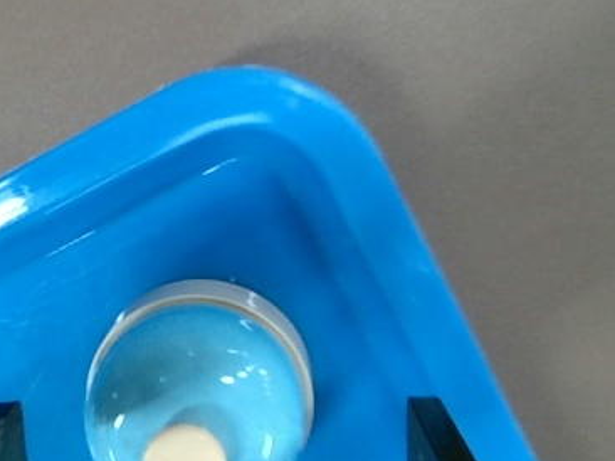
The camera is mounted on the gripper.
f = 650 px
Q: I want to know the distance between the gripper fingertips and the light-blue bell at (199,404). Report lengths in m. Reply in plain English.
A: The gap between the jaw tips and the light-blue bell at (199,404) is about 0.008 m.
